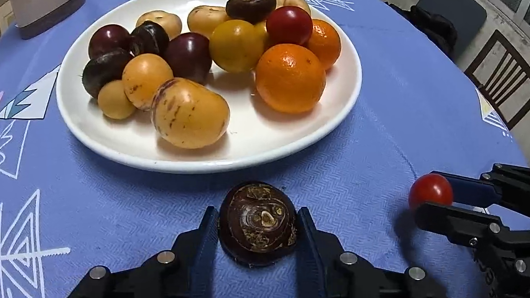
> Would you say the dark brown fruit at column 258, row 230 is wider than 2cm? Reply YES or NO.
YES
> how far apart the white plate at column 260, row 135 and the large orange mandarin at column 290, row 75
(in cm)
Around 4cm, point to point.
